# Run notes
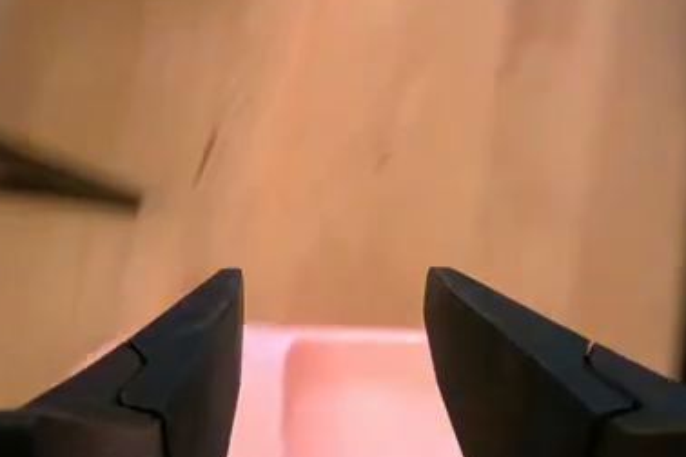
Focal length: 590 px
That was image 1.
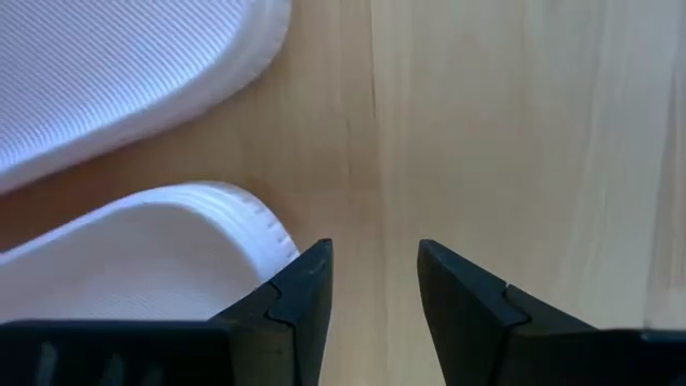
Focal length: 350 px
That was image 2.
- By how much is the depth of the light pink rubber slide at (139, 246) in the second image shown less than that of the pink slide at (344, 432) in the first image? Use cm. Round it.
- 15 centimetres
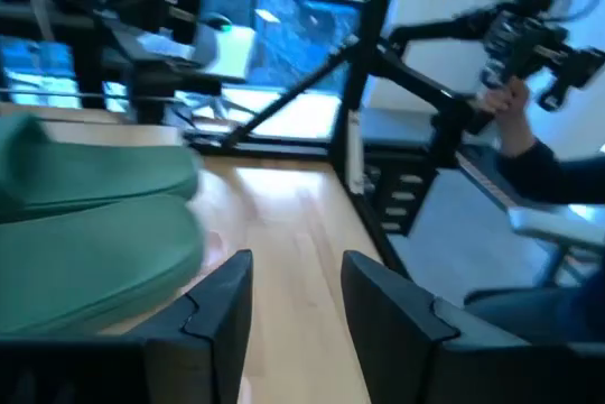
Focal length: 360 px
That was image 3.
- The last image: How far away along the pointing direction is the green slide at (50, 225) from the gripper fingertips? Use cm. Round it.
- about 13 centimetres
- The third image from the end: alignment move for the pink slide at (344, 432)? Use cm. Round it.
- right 2 centimetres / down 14 centimetres
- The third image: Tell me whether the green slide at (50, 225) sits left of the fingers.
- yep
